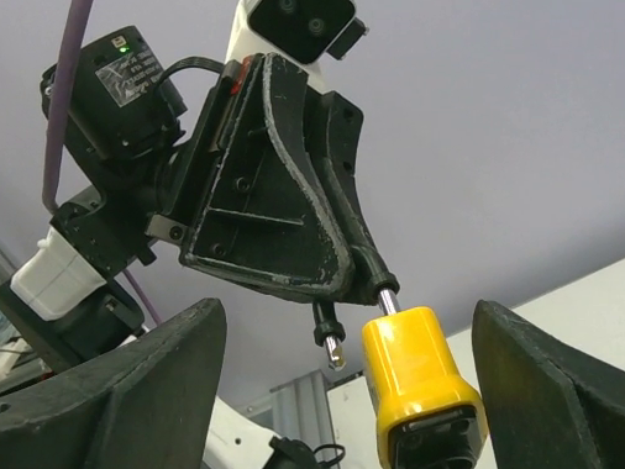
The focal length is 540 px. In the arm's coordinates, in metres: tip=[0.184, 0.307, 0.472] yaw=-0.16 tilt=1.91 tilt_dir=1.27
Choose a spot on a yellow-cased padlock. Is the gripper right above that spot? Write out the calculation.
Yellow-cased padlock: at (416, 383)
Going straight down, the gripper lands: below the picture
Offset right in the picture ≈ 0.014 m
Offset up in the picture ≈ -0.023 m (measured parallel to the ground, though from here the point appears above the landing spot)
Picture right, in the arm's axes = (cos(yaw), sin(yaw)) = (cos(-0.16), sin(-0.16)) = (0.987, -0.159)
Picture up, in the arm's axes = (-sin(yaw), cos(yaw)) = (0.159, 0.987)
Move = offset right * picture right + offset up * picture up = 0.014 * (0.987, -0.159) + (-0.023) * (0.159, 0.987) = (0.010, -0.025) m
Goal = tip + move = (0.184, 0.307) + (0.010, -0.025) = (0.194, 0.282) m
Length of the move = sqrt(0.010^2 + (-0.025)^2) = 0.027 m
Lined up (within 0.02 m)? 0.027 >= 0.02, so no
